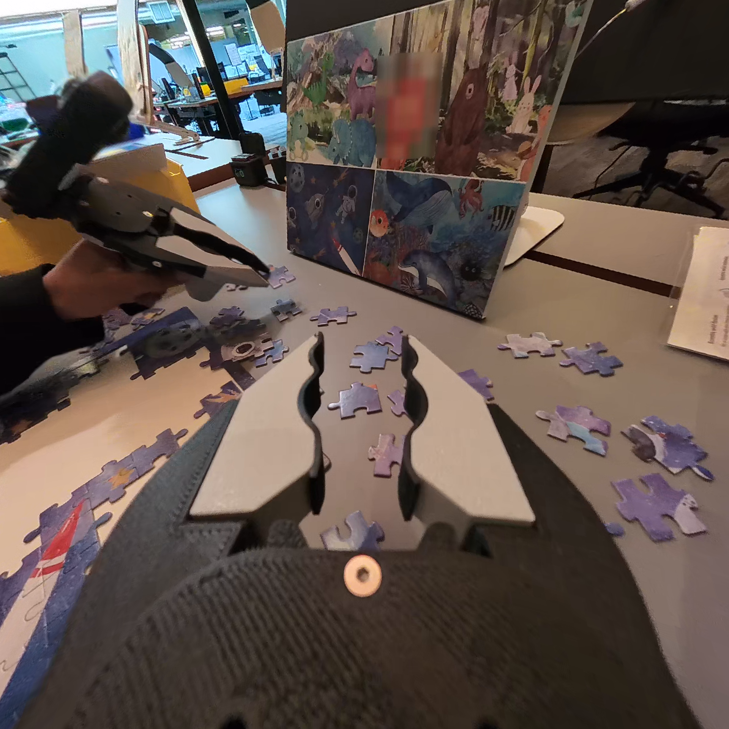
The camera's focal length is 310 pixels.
**Question:** Tell me: point (532, 122) or the paper sheet at (709, 299), which is nearer the camera?
**Answer:** point (532, 122)

**Question:** Distance of the cream tray at (99, 415) from the lens?
**Answer:** 275 mm

**Question:** So how far away from us is point (265, 82) in this picture?
**Answer:** 2416 mm

**Question:** How far away does point (300, 34) sit from the point where this was shot?
**Answer:** 360 mm

**Question:** Identify whichever of point (585, 475) and point (497, 260) lies farther from the camera.
**Answer:** point (497, 260)

